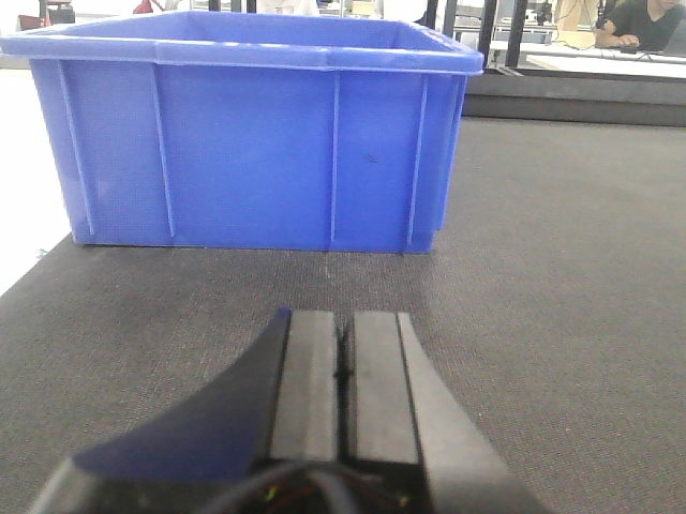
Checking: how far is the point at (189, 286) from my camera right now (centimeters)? 40.5 cm.
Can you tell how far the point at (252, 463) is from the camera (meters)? That's 0.063 m.
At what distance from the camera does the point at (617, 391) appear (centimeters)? Depth: 31.6 cm.
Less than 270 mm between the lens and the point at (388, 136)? nope
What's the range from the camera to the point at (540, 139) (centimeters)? It's 87.4 cm away.
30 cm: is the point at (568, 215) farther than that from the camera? yep
